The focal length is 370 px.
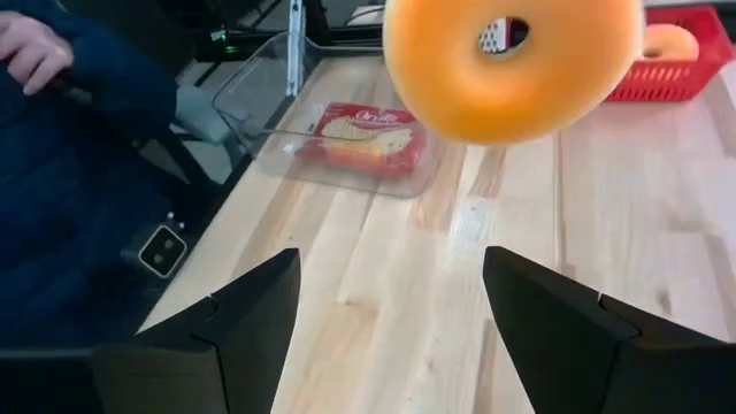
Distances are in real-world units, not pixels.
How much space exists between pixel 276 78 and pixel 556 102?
50.9cm

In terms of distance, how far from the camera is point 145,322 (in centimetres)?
37.1

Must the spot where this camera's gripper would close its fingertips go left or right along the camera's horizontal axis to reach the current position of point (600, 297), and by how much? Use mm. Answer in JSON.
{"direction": "right", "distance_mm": 37}

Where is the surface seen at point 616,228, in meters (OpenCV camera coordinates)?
(0.224, 0.021, 0.332)

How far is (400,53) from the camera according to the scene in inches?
4.49

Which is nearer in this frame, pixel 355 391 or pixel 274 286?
pixel 274 286

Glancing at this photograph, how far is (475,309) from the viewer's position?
0.31 meters

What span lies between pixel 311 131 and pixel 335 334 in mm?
272

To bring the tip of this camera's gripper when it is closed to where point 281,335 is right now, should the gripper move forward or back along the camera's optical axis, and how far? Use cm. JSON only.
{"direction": "back", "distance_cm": 2.2}

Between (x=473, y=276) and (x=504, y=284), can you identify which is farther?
(x=473, y=276)

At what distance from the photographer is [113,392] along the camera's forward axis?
36 millimetres

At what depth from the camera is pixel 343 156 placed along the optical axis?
40.2 cm

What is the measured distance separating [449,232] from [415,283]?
63mm

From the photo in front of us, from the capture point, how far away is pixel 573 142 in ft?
1.34

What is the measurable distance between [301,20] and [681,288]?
581 millimetres

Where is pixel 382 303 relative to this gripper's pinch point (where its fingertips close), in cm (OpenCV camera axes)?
(0.4, 6.9, 22.5)

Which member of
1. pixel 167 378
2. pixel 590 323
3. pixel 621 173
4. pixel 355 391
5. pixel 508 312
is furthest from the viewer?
pixel 621 173

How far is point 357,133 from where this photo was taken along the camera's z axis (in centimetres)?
45.1

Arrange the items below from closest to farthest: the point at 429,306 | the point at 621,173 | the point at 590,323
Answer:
the point at 590,323 → the point at 429,306 → the point at 621,173

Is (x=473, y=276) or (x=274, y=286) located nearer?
(x=274, y=286)

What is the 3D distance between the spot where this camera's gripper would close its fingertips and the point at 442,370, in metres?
0.22

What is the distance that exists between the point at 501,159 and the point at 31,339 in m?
0.57

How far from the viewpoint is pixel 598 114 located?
1.401 feet

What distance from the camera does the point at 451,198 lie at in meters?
0.39

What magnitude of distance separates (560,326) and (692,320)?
29.1 cm

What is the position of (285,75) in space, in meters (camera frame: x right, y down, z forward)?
(-0.125, -0.203, 0.585)

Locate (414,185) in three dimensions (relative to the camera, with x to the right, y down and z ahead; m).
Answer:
(0.053, -0.021, 0.409)
